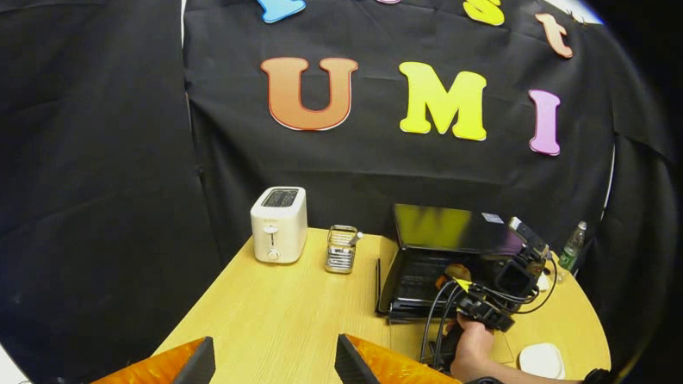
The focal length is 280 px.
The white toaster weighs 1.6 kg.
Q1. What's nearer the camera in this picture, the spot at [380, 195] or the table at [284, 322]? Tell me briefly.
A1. The nearer one is the table at [284, 322].

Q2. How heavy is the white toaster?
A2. The white toaster weighs 1.6 kg.

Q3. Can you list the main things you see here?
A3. Toaster, wire holder, black appliance, bottle, table, colourful letters, someone's hand

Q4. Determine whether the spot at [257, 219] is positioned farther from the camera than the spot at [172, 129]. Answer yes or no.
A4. no

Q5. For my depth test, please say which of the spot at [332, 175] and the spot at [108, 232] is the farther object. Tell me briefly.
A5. The spot at [332, 175] lies farther out.

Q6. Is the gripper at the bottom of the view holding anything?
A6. No, nothing

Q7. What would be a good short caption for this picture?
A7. White toaster and black appliance on a wooden table

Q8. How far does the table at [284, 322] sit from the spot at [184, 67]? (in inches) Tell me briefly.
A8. That's roughly 36.1 inches.

